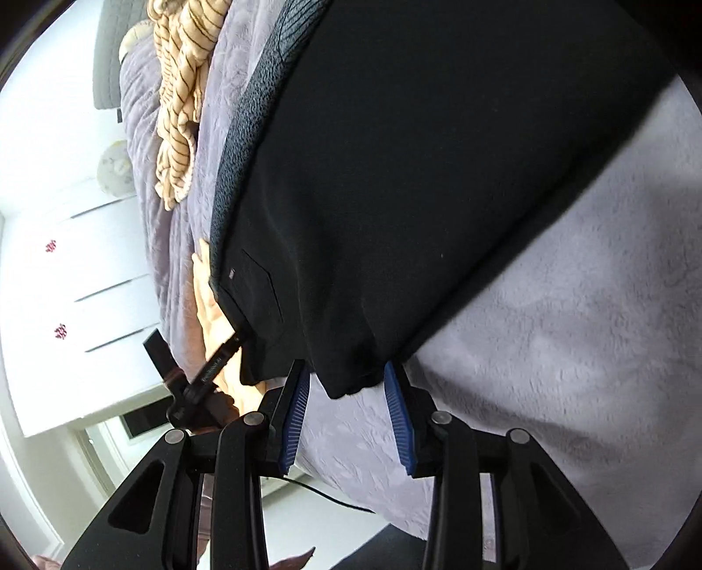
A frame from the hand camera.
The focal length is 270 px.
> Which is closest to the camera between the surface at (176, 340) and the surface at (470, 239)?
The surface at (470, 239).
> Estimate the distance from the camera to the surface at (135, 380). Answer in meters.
1.323 m.
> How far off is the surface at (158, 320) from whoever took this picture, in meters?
1.481 m.
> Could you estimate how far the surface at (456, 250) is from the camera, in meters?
0.083 m.
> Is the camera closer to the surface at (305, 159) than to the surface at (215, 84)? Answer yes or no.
Yes.
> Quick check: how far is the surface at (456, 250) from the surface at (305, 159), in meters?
0.091 m.
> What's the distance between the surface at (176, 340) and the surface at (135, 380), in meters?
1.218 m.
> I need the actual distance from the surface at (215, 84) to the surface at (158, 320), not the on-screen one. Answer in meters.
1.699 m.
